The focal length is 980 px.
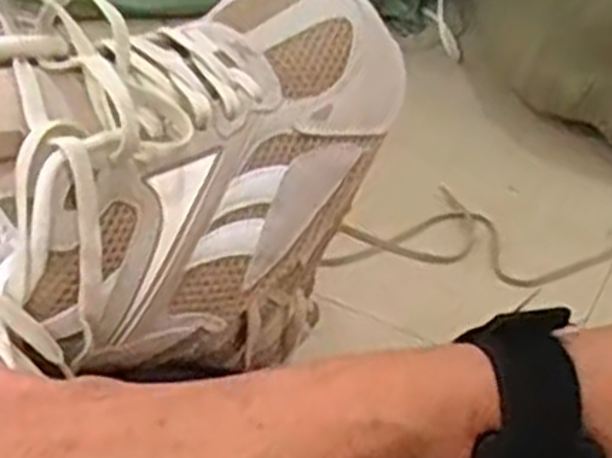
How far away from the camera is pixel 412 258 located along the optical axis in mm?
1047

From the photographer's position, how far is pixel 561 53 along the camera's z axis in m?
1.051

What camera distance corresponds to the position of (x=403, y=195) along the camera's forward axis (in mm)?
1085

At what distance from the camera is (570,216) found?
107.4 centimetres

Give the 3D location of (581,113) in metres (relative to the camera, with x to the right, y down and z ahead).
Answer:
(0.304, -0.128, 1.108)

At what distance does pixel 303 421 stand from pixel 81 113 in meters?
0.189

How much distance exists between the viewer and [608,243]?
1022 mm

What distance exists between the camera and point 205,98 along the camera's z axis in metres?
0.396

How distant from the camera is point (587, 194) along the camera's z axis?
1.088 metres

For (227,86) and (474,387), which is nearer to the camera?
(474,387)

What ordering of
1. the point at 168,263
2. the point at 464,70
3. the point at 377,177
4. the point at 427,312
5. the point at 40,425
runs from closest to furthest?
the point at 40,425, the point at 168,263, the point at 427,312, the point at 377,177, the point at 464,70

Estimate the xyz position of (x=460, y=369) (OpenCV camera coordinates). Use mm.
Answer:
(40, 36, 253)

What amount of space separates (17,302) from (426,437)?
173 mm

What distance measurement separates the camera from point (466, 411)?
0.809 ft

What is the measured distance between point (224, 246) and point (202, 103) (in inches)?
2.29

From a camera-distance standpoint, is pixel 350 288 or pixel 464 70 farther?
pixel 464 70

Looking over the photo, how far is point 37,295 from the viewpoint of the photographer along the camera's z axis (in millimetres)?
351

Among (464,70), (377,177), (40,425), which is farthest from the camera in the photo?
(464,70)

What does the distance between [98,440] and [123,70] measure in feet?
0.642

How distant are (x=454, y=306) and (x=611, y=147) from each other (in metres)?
0.297

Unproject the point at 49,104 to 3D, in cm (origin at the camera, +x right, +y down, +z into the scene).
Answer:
(-9.9, -4.8, 37.7)

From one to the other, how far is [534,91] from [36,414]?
0.961 metres
